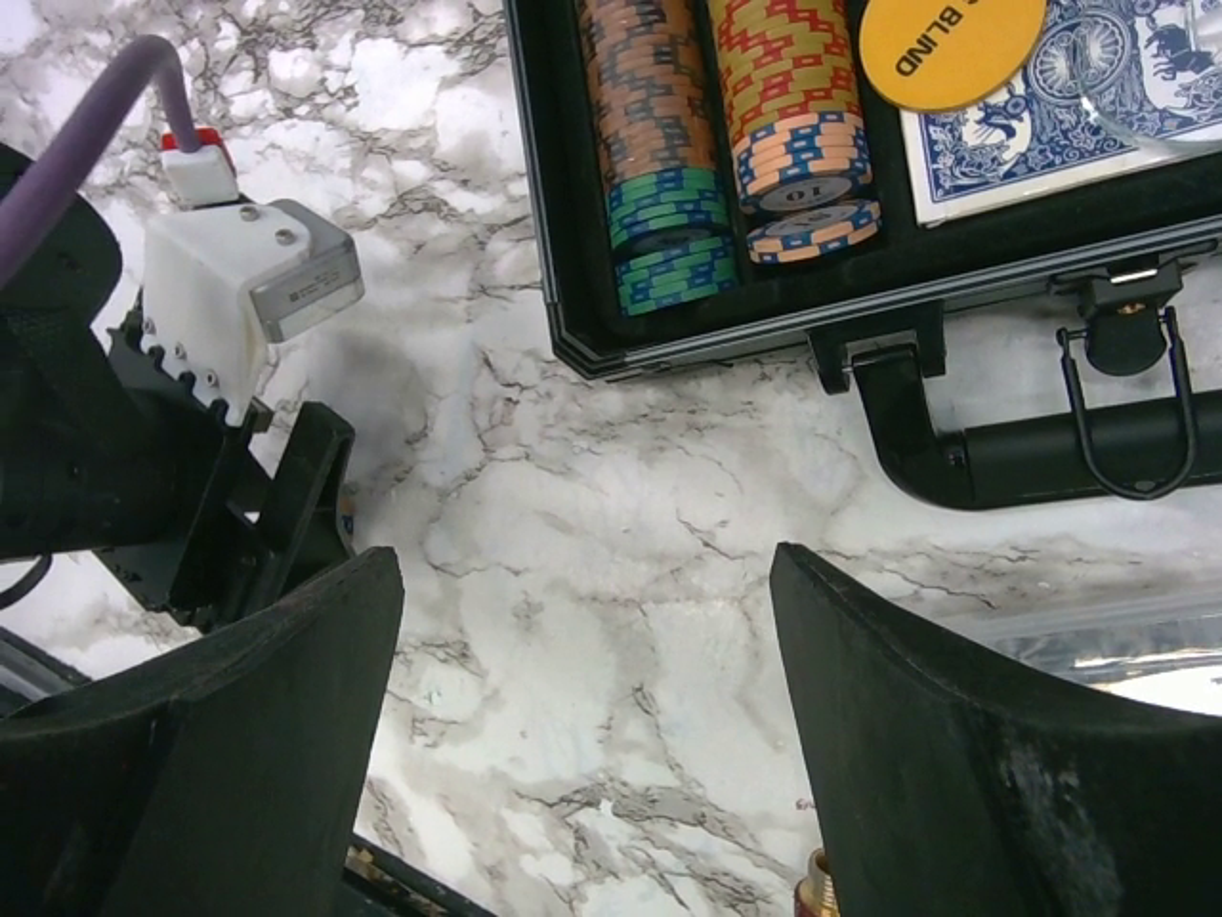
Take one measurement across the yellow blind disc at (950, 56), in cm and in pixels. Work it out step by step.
Physical size ~ 4.4 cm
Edges: (860, 56), (1028, 56)
Size in the image = 1028 - 860 = 168 px
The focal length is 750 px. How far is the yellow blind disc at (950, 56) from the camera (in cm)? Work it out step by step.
Distance from the camera = focal length * physical size / size in the image = 750 * 4.4 / 168 = 19.6 cm
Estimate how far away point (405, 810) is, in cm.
35.6
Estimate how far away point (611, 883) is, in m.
0.306
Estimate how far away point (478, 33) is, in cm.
31.5
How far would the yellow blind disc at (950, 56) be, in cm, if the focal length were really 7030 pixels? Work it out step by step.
Distance from the camera = focal length * physical size / size in the image = 7030 * 4.4 / 168 = 184.1 cm
